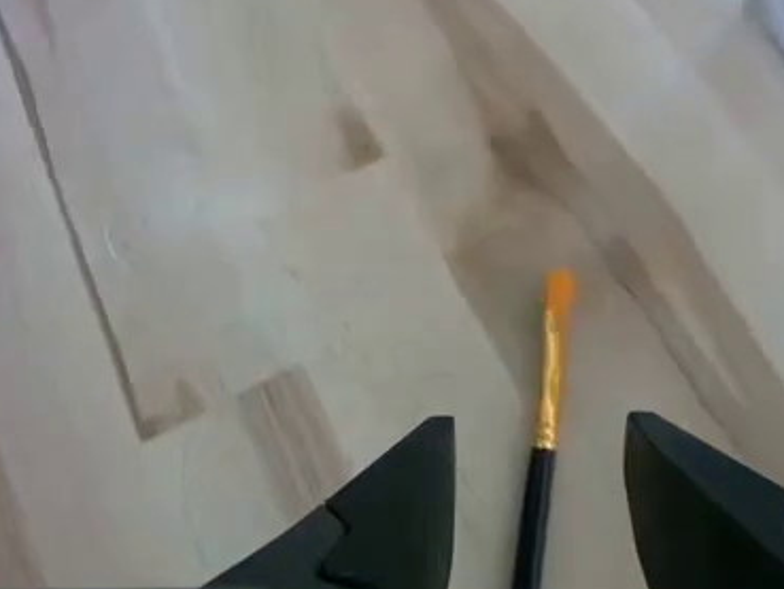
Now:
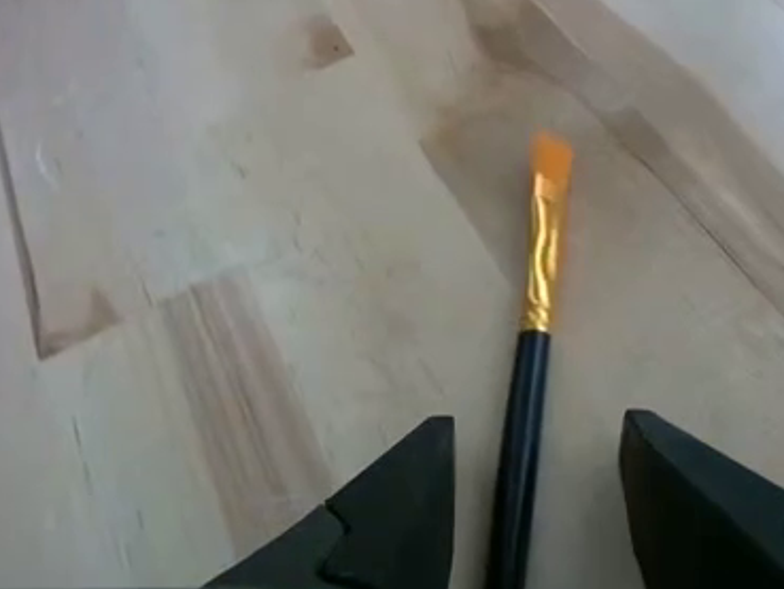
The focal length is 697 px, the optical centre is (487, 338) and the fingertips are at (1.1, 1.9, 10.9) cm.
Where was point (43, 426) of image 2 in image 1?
[154, 501]
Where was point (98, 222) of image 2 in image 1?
[173, 314]
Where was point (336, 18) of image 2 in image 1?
[366, 114]
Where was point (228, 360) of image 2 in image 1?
[300, 454]
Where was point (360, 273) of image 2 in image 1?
[400, 380]
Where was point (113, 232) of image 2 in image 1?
[188, 326]
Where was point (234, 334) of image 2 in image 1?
[303, 431]
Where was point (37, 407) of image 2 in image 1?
[146, 484]
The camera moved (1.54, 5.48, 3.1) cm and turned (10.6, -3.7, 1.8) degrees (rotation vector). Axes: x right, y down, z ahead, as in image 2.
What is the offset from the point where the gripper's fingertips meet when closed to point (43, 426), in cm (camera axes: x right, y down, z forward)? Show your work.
In image 1: (154, 501)
Lens distortion: small
Corrected for the turn = (154, 501) rotated by (-10.6, 3.7, -1.8) degrees = (196, 648)
Shift in y = 648 - 426 = 222 px
Pixels from centre = 648 - 338 = 310 px
Depth = (focal length * move down - pixels from centre * move ahead) / shift = (697 * 5.48 - 310 * 3.1) / 222 = (3819.56 - 961) / 222 = 2858.56 / 222 = 12.9 cm
Right of the camera = (x - centre x) * depth / focal length = (43 - 487) * 12.9 / 697 = -8.2 cm
Down from the camera = (y - centre y) * depth / focal length = (426 - 338) * 12.9 / 697 = 1.6 cm
Offset = (right, down, depth) - fingertips = (-8.2, 1.6, 12.9) - (1.1, 1.9, 10.9) = (-9.3, -0.3, 2.0) cm
If I closed now, would that point be between the fingertips? no
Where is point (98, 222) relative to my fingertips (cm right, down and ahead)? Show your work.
In image 1: (173, 314)
Lens distortion: small
Corrected for the turn = (173, 314) rotated by (-10.6, 3.7, -1.8) degrees = (224, 452)
Shift in y = 452 - 222 = 230 px
Pixels from centre = 452 - 338 = 114 px
Depth = (focal length * move down - pixels from centre * move ahead) / shift = (697 * 5.48 - 114 * 3.1) / 230 = (3819.56 - 353.4) / 230 = 3466.16 / 230 = 15.1 cm
Right of the camera = (x - centre x) * depth / focal length = (98 - 487) * 15.1 / 697 = -8.4 cm
Down from the camera = (y - centre y) * depth / focal length = (222 - 338) * 15.1 / 697 = -2.5 cm
Offset = (right, down, depth) - fingertips = (-8.4, -2.5, 15.1) - (1.1, 1.9, 10.9) = (-9.5, -4.4, 4.2) cm
If I closed now, would that point be between the fingertips? no
